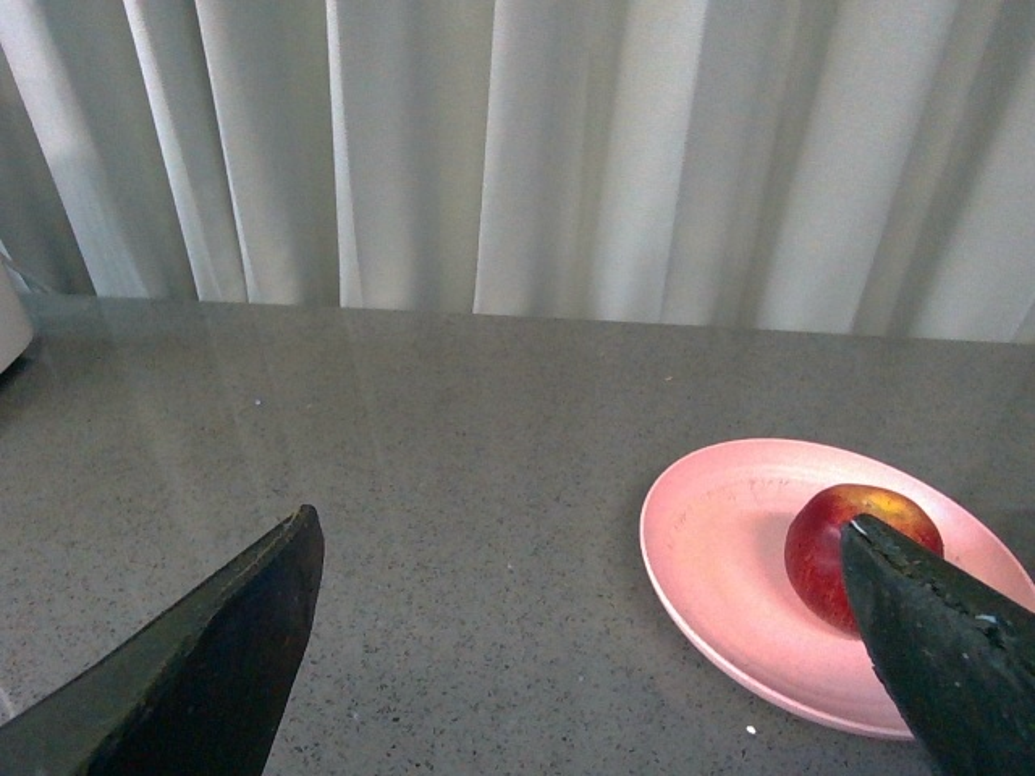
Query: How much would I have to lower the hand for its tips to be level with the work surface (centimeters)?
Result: 24
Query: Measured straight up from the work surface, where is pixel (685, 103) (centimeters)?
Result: 23
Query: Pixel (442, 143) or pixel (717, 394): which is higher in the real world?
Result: pixel (442, 143)
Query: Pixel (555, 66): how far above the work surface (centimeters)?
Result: 26
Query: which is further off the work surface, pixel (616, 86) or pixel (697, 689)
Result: pixel (616, 86)
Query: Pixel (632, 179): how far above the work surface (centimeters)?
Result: 16
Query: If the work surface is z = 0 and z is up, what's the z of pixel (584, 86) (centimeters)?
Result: 24
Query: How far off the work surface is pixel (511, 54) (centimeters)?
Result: 27
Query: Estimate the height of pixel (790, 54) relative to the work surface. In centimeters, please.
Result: 27
